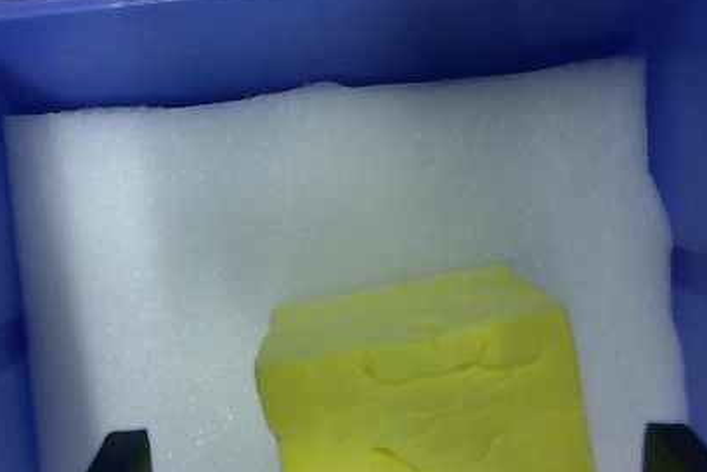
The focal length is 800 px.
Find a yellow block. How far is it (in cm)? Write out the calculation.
Location: (437, 426)
Opposite edges: (281, 469), (584, 413)
Apparent size = sqrt((584 - 281)^2 + (469 - 413)^2) = 308 px
True size ≈ 5.9 cm
Distance = focal length * true size / apparent size = 800 * 5.9 / 308 = 15.3 cm
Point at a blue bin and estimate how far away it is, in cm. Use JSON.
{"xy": [305, 18], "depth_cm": 18.7}
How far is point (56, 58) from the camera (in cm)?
19.2
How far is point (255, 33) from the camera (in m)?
0.191
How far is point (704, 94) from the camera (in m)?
0.187
